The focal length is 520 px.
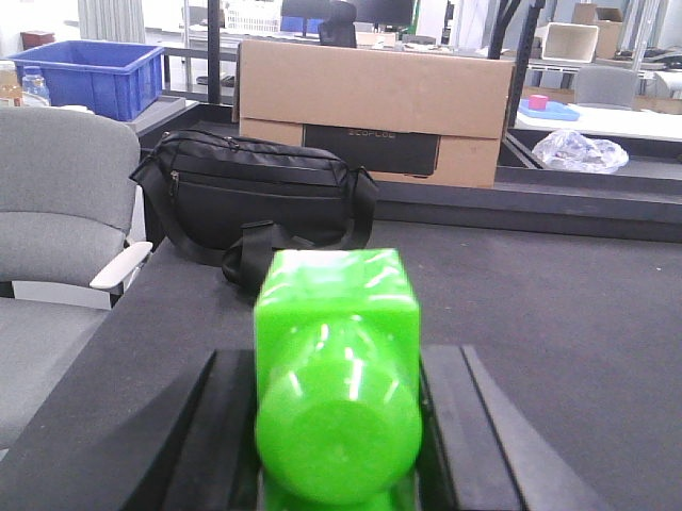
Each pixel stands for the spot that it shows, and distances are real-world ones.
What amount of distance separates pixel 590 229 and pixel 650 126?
1.372m

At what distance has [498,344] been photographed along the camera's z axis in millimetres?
623

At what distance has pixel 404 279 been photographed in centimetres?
10.0

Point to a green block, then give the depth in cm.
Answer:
(336, 320), 8.9 cm

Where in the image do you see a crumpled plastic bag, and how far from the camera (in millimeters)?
(578, 152), 1559 millimeters

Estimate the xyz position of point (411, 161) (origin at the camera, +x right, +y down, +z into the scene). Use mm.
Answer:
(146, -119, 910)

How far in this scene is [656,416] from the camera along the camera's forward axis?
20.77 inches

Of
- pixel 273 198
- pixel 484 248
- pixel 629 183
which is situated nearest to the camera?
pixel 273 198

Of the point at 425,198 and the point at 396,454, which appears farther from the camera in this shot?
the point at 425,198

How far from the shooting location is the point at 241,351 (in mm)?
104

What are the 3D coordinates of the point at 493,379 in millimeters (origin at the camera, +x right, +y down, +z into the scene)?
(178, 160, 565)

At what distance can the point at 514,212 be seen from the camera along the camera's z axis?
0.923m

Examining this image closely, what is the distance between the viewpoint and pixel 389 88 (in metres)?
0.869

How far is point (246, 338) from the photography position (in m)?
0.597

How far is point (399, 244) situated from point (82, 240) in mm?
723

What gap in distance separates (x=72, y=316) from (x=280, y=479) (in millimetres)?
1195

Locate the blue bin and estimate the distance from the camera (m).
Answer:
[80, 78], 1.347 m

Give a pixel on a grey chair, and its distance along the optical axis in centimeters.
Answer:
(64,192), 116.4 centimeters

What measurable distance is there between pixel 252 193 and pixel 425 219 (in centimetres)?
33.2

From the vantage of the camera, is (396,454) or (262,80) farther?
(262,80)

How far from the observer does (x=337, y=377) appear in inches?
3.15
